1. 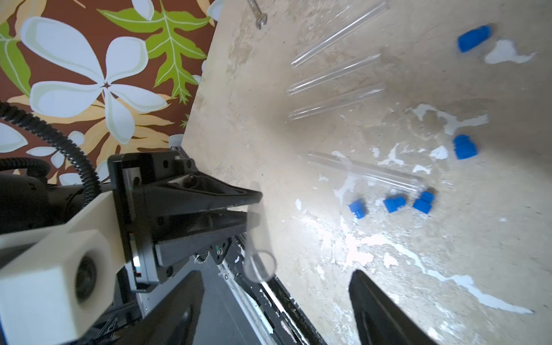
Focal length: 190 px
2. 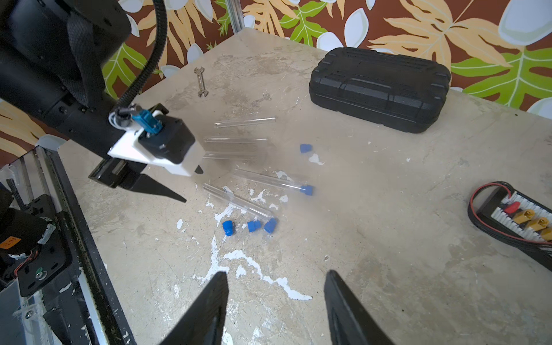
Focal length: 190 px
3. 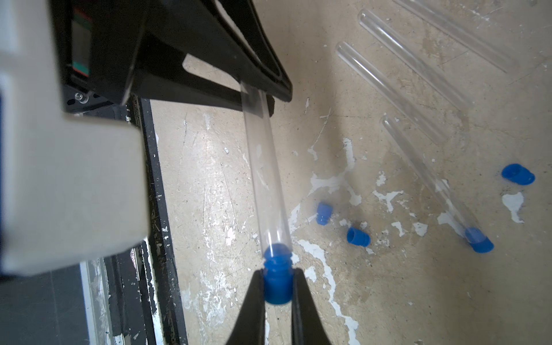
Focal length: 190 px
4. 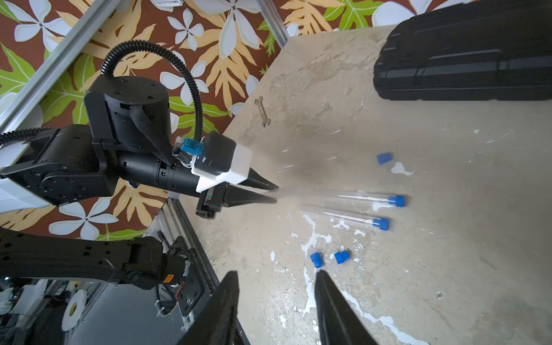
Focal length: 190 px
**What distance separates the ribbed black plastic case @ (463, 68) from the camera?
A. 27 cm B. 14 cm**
A. 27 cm

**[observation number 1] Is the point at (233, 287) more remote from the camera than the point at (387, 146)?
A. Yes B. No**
A. Yes

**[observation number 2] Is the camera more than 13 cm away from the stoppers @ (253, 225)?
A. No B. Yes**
B. Yes

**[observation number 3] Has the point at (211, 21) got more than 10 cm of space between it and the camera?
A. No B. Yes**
A. No

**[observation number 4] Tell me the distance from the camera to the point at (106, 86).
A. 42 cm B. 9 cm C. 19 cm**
C. 19 cm

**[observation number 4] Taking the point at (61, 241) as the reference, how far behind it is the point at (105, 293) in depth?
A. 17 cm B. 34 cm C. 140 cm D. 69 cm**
B. 34 cm

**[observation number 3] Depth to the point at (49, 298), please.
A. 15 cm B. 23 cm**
B. 23 cm

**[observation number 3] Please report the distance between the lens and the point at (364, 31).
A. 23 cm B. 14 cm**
A. 23 cm

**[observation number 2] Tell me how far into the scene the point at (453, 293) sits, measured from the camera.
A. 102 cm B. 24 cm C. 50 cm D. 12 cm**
B. 24 cm

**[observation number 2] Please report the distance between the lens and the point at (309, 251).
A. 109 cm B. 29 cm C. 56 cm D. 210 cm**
B. 29 cm

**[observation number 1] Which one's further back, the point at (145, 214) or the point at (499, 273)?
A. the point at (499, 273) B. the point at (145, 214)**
A. the point at (499, 273)

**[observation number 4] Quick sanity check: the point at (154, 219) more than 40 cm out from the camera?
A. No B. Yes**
B. Yes

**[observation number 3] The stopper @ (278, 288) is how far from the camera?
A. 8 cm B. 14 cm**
A. 8 cm

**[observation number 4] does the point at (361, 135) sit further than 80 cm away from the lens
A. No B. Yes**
A. No

